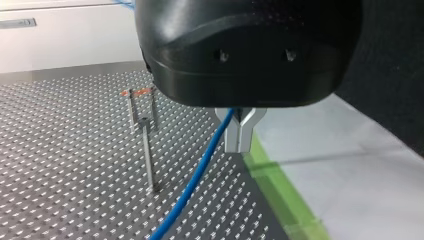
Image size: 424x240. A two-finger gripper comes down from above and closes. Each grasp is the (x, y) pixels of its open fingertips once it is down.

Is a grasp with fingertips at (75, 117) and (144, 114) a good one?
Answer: No

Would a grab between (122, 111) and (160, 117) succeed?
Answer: Yes

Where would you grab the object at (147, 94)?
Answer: [[109, 115], [175, 110]]

